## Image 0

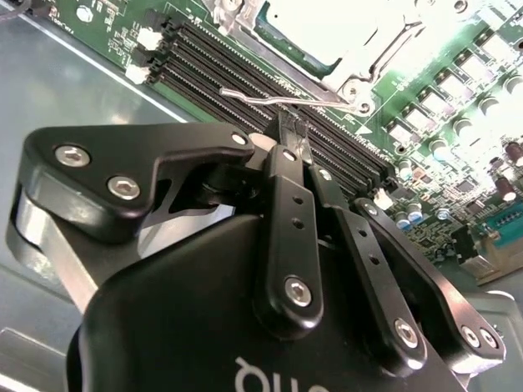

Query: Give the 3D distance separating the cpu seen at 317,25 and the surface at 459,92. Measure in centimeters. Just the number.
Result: 7.3
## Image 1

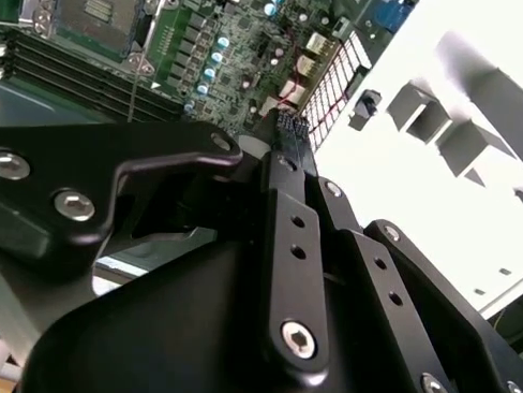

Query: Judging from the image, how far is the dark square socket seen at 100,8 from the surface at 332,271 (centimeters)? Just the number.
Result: 28.9
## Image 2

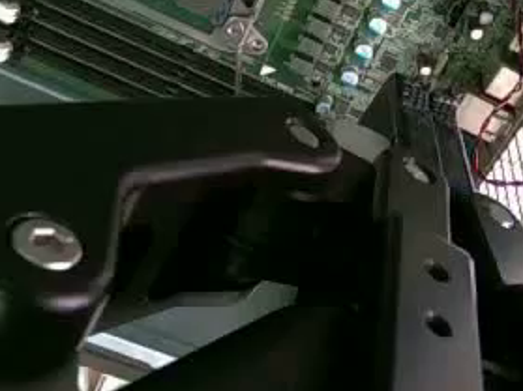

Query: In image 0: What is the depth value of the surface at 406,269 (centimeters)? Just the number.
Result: 10.9
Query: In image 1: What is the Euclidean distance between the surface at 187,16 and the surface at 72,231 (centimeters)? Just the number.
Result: 28.4
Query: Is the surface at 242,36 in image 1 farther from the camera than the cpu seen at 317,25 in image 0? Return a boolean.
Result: true
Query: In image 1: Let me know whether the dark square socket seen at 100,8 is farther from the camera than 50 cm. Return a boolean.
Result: false
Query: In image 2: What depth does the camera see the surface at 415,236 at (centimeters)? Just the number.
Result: 10.0
